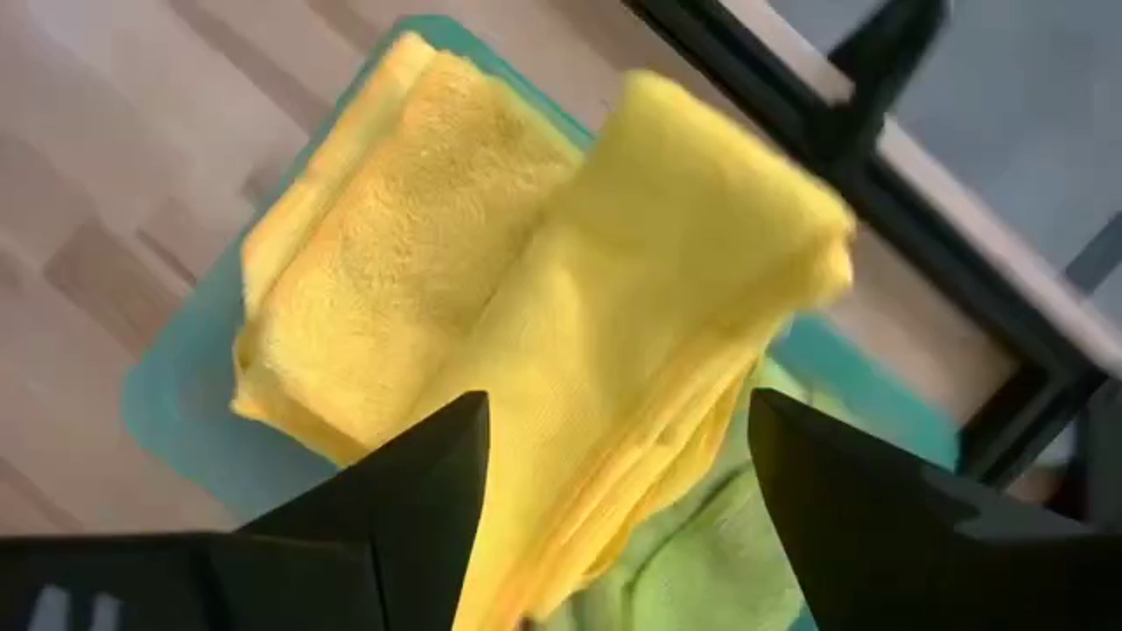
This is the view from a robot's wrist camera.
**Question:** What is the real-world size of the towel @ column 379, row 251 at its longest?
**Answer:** ~15.4 centimeters

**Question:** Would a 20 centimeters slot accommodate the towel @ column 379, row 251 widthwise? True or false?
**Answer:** true

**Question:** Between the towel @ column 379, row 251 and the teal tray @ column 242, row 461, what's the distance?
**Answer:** ~14.3 centimeters

